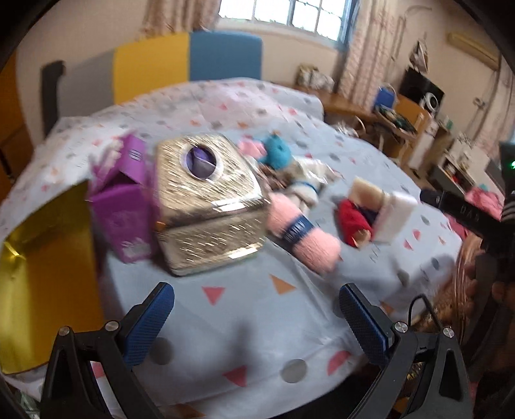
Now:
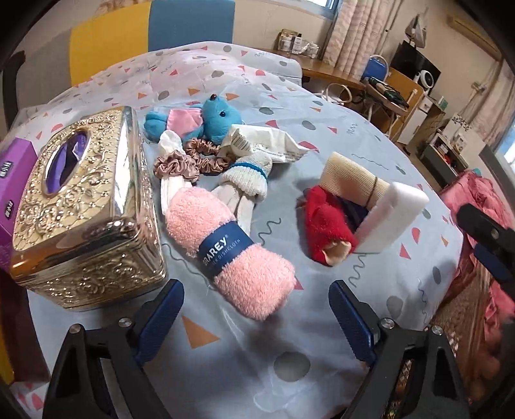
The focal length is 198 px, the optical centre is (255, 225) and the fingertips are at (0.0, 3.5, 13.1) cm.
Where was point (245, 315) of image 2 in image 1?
[315, 270]
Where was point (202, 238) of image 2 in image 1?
[288, 221]
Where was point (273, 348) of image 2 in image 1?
[331, 294]
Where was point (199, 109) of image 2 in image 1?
[261, 143]
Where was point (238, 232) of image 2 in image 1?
[306, 221]
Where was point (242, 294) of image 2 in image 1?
[314, 255]
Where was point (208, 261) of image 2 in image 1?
[290, 236]
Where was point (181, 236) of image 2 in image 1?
[272, 220]
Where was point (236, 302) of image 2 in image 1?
[309, 261]
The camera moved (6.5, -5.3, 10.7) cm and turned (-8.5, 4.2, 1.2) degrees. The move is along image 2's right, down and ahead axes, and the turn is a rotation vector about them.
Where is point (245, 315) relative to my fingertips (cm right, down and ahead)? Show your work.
Match in image 1: (315, 270)
Lens distortion: small
With the camera's turn undone = (315, 270) rotated by (8.5, -4.2, -1.2) degrees = (299, 238)
Shift in y = 238 - 315 = -77 px
Pixels from centre = 238 - 225 = 13 px
Depth = (focal length * move down - pixels from centre * move ahead) / shift = (198 * (-5.3) - 13 * 10.7) / (-77) = (-1049.4 - 139.1) / (-77) = -1188.5 / (-77) = 15.4 cm
Right of the camera: about -0.8 cm
Down from the camera: about 7.6 cm
Offset = (right, down, depth) - fingertips = (-0.8, 7.6, 15.4) - (0.0, 3.5, 13.1) = (-0.8, 4.1, 2.3) cm
Between the fingers? no
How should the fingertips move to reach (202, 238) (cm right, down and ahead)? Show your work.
Match in image 1: (288, 221)
Lens distortion: small
With the camera's turn undone = (288, 221) rotated by (8.5, -4.2, -1.2) degrees = (273, 191)
Shift in x = 273 - 202 = 71 px
Pixels from centre = 273 - 255 = 18 px
Depth = (focal length * move right - pixels from centre * move ahead) / shift = (198 * 6.5 - 18 * 10.7) / 71 = (1287 - 192.6) / 71 = 1094.4 / 71 = 15.4 cm
Right of the camera = (x - centre x) * depth / focal length = (202 - 255) * 15.4 / 198 = -4.1 cm
Down from the camera = (y - centre y) * depth / focal length = (238 - 225) * 15.4 / 198 = 1.0 cm
Offset = (right, down, depth) - fingertips = (-4.1, 1.0, 15.4) - (0.0, 3.5, 13.1) = (-4.1, -2.5, 2.3) cm
Between the fingers? no
